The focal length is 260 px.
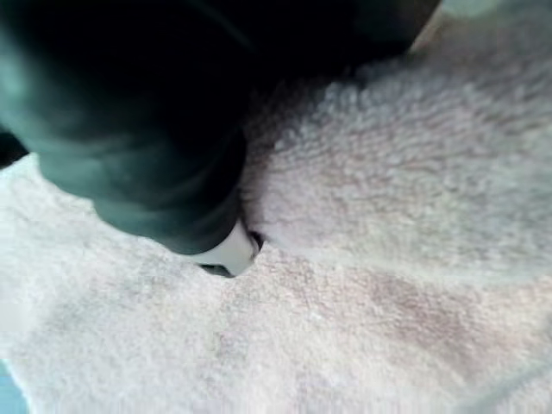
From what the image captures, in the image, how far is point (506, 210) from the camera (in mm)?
78

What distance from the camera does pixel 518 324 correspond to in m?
0.152

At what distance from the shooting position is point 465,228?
8.6 cm

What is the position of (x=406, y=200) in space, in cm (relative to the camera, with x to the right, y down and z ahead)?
(4.6, -0.5, 8.6)

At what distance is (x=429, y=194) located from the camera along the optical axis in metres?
0.084

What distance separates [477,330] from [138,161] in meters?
0.202

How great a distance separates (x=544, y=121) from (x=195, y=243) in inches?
4.04

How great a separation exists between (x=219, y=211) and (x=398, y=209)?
6.1cm

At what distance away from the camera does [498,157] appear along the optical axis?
0.072m

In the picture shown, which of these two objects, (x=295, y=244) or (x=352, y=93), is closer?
(x=352, y=93)

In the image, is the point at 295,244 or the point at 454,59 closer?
the point at 454,59

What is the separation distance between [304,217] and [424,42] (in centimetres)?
6.2

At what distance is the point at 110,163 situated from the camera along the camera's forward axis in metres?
0.054

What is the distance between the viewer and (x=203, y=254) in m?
0.092

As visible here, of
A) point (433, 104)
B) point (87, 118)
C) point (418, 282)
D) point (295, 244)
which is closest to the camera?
point (87, 118)

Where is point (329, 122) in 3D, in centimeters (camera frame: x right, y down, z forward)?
(1.8, -2.8, 7.7)

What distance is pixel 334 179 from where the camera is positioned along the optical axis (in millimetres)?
87

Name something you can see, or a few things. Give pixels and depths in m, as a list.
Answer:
- pink towel (362, 260): 0.109 m
